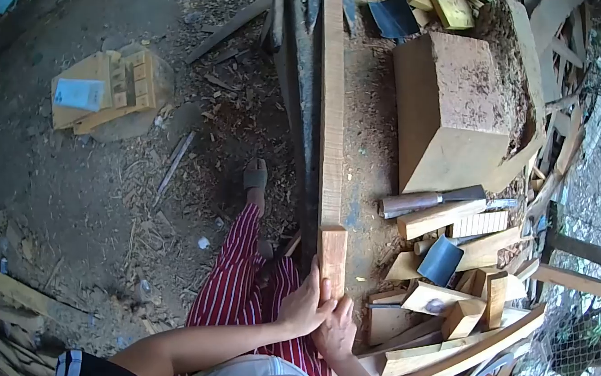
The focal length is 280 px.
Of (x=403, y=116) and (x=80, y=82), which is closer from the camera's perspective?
(x=403, y=116)

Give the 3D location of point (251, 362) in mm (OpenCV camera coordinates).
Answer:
(-74, 251, 340)

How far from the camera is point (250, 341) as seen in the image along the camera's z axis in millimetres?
379

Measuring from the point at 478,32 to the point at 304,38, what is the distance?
0.41 m

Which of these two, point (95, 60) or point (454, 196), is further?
point (95, 60)

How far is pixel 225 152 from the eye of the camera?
1.11m

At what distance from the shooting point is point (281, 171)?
1137mm

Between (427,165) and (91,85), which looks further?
(91,85)

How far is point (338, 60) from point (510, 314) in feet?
2.48

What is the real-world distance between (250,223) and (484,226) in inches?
27.49

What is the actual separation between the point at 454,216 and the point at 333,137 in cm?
31.2

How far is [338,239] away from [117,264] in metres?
1.16

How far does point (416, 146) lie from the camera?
46.9 cm

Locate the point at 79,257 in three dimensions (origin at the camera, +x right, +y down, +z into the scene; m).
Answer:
(-1.146, 0.318, 1.052)

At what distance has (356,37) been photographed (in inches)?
19.96

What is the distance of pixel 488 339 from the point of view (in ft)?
1.58

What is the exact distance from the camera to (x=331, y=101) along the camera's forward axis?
487 mm

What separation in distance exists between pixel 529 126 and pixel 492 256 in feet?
1.13

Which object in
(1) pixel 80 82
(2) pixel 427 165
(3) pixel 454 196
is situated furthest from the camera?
(1) pixel 80 82

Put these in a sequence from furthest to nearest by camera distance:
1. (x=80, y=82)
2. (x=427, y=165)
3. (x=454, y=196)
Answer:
(x=80, y=82) → (x=454, y=196) → (x=427, y=165)

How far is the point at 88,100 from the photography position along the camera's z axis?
2.019 feet

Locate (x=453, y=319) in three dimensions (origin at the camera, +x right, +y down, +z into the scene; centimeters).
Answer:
(33.8, 28.2, 48.9)

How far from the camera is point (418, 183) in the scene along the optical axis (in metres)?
0.52
